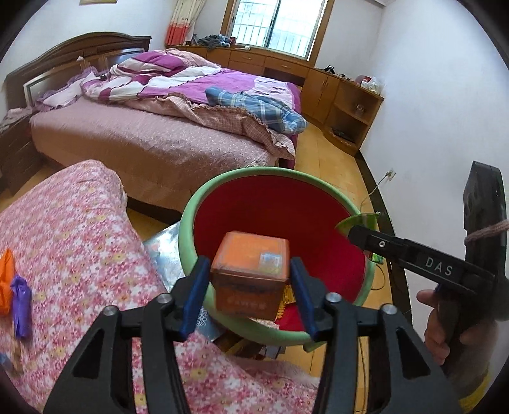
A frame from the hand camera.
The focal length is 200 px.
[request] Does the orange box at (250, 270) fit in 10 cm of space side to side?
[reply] Yes
